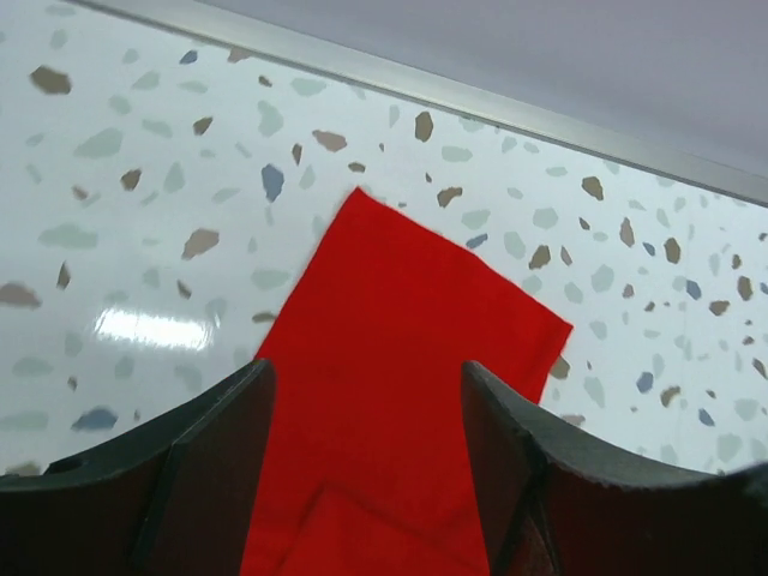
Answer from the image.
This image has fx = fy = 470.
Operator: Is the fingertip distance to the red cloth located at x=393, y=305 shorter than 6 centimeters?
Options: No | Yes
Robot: No
